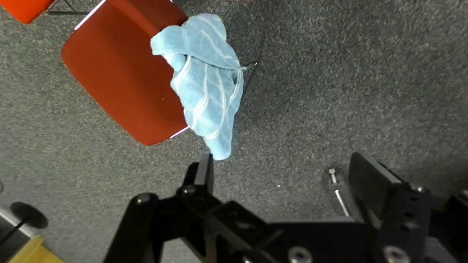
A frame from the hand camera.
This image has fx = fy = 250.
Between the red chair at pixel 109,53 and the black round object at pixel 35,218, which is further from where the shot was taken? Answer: The black round object
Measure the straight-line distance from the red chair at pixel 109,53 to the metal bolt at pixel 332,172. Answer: 1168mm
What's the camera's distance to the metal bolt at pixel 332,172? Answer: 1336mm
